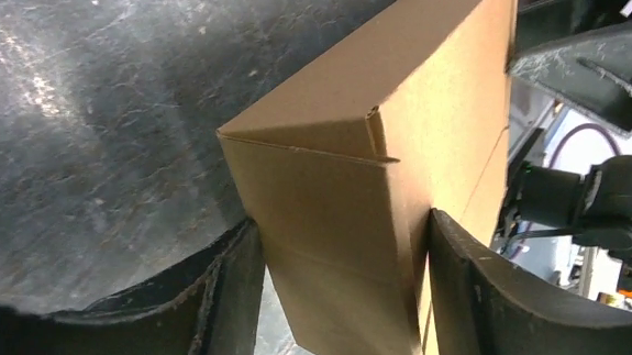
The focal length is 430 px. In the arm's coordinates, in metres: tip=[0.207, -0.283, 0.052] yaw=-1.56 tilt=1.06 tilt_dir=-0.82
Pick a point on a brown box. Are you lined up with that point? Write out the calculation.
Brown box: pixel (386, 132)
Where the gripper would land, going straight down: (254, 195)
Error right in the picture ≈ -0.025 m, after correcting for the viewing angle (in raw pixels, the point is right of the landing spot)
Error up in the picture ≈ 0.036 m
Picture right, in the arm's axes = (cos(yaw), sin(yaw)) = (cos(-1.56), sin(-1.56)) = (0.011, -1.000)
Picture up, in the arm's axes = (-sin(yaw), cos(yaw)) = (1.000, 0.011)
Move = error right × picture right + error up × picture up = -0.025 × (0.011, -1.000) + 0.036 × (1.000, 0.011) = (0.036, 0.025) m
Target = tip + move = (0.207, -0.283) + (0.036, 0.025) = (0.243, -0.258) m
Length of the move = √(0.036² + 0.025²) = 0.044 m
Lined up (within 0.02 m)? 0.044 ≥ 0.02, so no
